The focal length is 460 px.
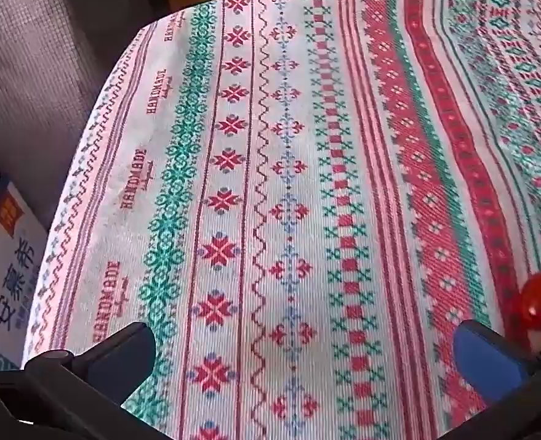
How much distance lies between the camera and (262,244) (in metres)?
0.205

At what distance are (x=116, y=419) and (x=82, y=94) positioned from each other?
404 millimetres

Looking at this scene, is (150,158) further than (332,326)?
Yes

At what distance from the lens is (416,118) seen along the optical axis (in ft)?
0.816

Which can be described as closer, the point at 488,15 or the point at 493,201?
the point at 493,201

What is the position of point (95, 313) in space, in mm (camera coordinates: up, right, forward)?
(-41, -78, 189)

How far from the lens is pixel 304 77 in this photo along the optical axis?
0.278 meters

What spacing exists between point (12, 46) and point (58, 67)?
0.051 metres

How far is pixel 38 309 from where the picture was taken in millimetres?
196

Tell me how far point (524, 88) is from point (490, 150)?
67mm

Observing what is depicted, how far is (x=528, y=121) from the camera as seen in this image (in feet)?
0.777

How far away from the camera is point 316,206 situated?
0.215 metres

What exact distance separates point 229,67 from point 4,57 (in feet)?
0.792

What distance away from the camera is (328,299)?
0.612 feet

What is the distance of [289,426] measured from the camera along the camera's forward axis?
0.155 m

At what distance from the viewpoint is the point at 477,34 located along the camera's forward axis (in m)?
0.292

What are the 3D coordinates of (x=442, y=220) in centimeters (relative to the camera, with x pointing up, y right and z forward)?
(-0.1, 8.0, 20.3)

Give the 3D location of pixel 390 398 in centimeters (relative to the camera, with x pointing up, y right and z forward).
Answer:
(-6.7, 4.4, 15.8)

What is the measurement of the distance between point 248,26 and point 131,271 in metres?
0.194

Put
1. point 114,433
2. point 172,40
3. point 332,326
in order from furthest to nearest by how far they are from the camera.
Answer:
1. point 172,40
2. point 332,326
3. point 114,433

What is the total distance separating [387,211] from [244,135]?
93 millimetres

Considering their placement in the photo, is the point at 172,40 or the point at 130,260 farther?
the point at 172,40

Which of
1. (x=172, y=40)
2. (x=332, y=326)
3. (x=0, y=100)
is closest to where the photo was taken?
(x=332, y=326)
